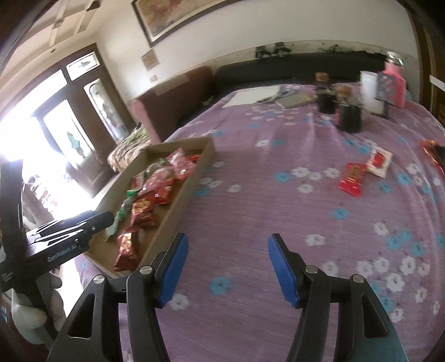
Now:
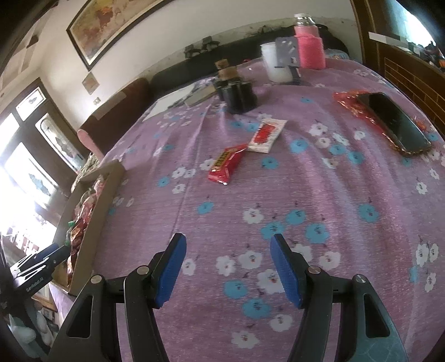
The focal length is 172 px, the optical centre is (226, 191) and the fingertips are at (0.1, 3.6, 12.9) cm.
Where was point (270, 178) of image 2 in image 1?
[388, 200]
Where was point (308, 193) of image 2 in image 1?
[412, 218]
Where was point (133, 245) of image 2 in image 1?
[249, 239]
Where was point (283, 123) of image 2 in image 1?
[390, 155]
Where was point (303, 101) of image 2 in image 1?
[399, 139]
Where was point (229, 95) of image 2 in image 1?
[343, 113]
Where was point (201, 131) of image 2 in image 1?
[315, 137]
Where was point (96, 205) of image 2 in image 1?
[188, 181]
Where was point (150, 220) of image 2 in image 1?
[274, 215]
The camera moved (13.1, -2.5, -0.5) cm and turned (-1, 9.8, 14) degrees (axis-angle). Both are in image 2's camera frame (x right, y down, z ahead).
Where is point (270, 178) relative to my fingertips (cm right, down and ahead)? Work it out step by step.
Match in image 1: (388, 200)
Lens distortion: too large to triangulate
Depth by eye ≈ 18.7 cm
Right of the camera = (x - centre x) * depth / focal length = (270 - 226) * 18.7 / 172 = 4.8 cm
Down from the camera = (y - centre y) * depth / focal length = (178 - 191) * 18.7 / 172 = -1.4 cm
From the fingertips = (right, down, depth) - fingertips = (4.8, -1.4, 18.7) - (0.1, 3.6, 12.9) = (4.7, -5.0, 5.8) cm
If I closed now, would that point be between the fingertips? no
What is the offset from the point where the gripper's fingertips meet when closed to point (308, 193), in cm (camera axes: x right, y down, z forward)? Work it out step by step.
Match in image 1: (412, 218)
Lens distortion: too large to triangulate
Depth by eye ≈ 15.8 cm
Right of the camera ≈ 8.1 cm
Down from the camera ≈ 0.2 cm
From the fingertips = (right, down, depth) - fingertips = (8.1, 0.2, 15.8) - (0.1, 3.6, 12.9) = (8.0, -3.4, 2.9) cm
If I closed now, would that point be between the fingertips? no
